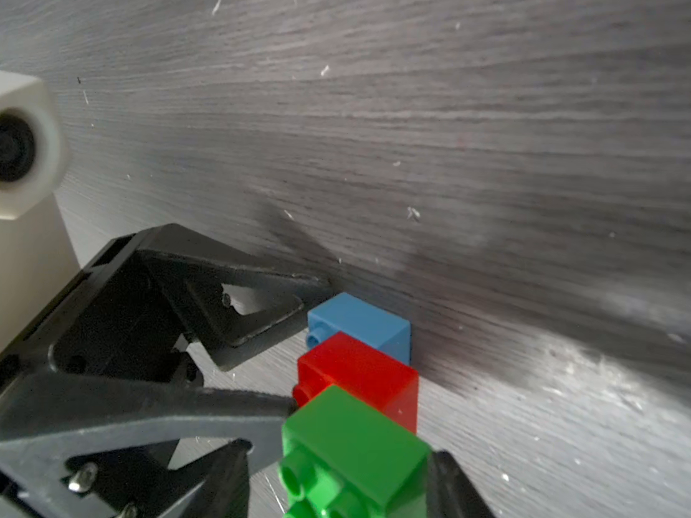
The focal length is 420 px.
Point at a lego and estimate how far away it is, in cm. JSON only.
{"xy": [344, 362], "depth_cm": 12.2}
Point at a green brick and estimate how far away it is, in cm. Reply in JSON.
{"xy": [352, 466], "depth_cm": 9.1}
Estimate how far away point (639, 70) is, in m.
0.083
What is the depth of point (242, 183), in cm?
19.1
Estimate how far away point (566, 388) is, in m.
0.112
